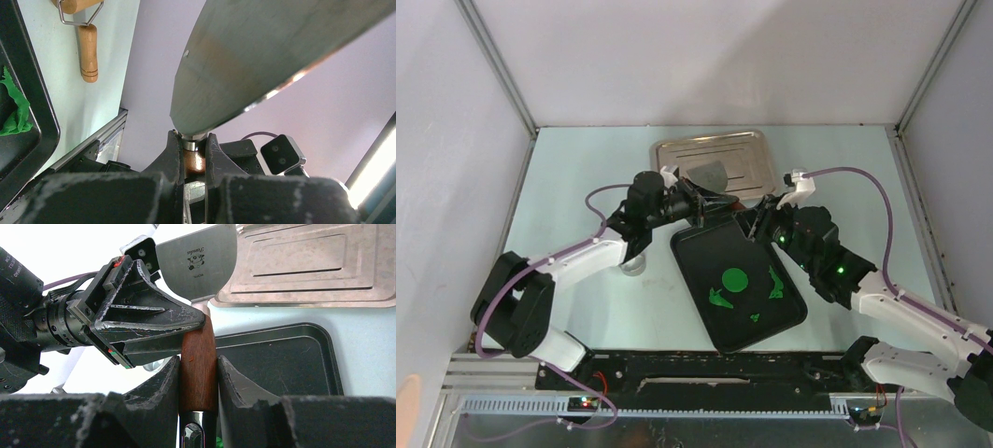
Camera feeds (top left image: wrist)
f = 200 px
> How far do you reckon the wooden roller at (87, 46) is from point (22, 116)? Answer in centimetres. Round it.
15 cm
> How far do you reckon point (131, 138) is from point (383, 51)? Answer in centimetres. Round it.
92 cm
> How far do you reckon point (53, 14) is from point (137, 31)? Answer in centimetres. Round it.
40 cm
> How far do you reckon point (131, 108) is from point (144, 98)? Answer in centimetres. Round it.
7 cm
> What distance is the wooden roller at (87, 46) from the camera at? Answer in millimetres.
349 mm
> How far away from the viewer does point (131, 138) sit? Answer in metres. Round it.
0.80 m
